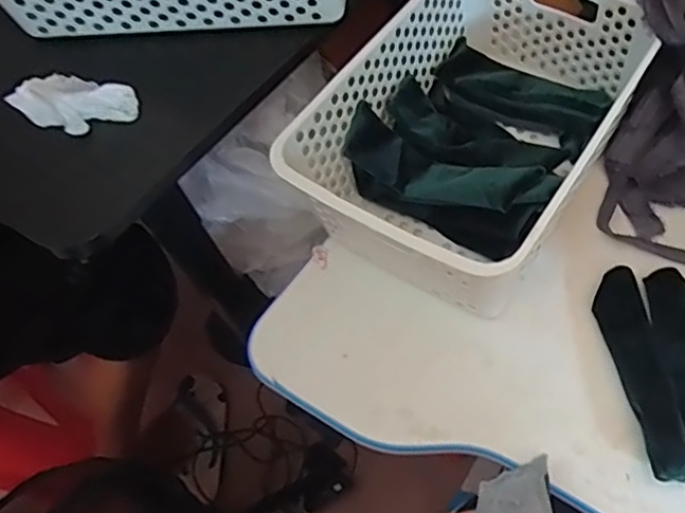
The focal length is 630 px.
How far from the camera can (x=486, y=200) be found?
48.7 centimetres

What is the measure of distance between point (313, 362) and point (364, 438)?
3.09 inches

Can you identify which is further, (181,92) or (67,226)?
(181,92)

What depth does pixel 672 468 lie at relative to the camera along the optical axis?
1.295ft

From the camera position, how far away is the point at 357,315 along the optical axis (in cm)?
53.3

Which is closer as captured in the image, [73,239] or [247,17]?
[73,239]

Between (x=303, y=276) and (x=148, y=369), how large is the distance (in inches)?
17.74

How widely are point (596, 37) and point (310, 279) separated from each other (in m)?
0.35

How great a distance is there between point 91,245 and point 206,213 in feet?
0.36

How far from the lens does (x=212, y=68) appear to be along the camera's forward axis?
56.8cm

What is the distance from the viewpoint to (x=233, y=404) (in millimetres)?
1146

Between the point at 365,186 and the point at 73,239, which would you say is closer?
the point at 73,239

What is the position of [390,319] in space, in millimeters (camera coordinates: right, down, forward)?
(43, 52, 523)

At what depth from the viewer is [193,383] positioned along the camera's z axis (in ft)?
3.94

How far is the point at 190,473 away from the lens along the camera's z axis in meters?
1.12

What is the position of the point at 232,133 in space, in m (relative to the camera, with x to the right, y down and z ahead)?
(-0.084, -0.102, 0.554)

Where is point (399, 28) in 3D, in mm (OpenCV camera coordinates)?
(53, -199, 551)

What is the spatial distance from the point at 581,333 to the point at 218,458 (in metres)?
0.80

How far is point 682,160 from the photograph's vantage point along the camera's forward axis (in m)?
0.52

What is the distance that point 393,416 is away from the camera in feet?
1.59

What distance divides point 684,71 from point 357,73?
28.0 cm
